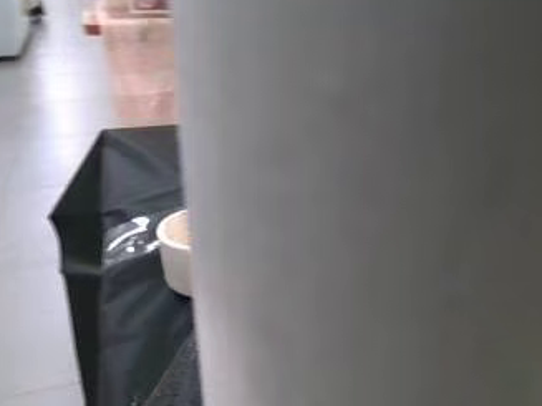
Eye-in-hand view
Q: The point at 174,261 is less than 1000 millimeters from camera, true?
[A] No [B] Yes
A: B
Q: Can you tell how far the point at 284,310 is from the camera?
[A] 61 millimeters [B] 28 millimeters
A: A
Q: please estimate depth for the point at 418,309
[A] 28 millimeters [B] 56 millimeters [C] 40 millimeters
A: B
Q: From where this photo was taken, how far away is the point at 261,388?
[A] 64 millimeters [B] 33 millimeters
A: A
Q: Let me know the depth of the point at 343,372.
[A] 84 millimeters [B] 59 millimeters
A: B
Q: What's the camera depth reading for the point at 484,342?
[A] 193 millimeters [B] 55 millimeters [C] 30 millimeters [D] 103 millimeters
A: B
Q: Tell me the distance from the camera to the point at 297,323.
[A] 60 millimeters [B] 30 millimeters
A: A
